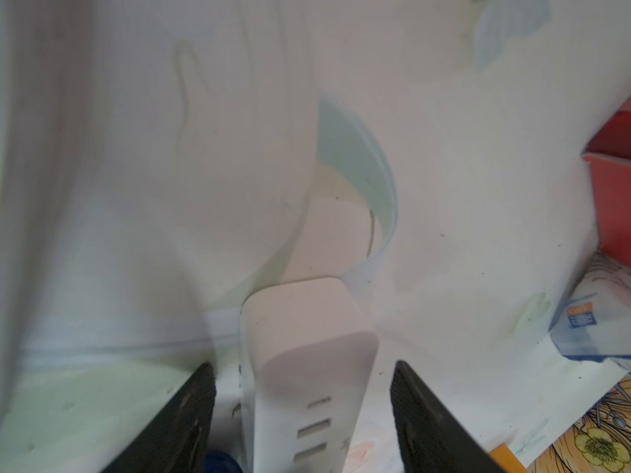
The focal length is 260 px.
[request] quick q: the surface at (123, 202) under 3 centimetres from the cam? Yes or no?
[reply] no
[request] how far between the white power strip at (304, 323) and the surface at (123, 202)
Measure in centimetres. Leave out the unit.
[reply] 5.5
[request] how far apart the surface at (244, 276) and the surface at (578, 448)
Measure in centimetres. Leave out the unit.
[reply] 76.4
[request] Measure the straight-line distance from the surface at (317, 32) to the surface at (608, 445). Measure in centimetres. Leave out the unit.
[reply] 78.8
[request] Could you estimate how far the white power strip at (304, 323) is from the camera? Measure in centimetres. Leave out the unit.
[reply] 7.7
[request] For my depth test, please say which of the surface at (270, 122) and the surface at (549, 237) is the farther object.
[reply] surface at (549, 237)
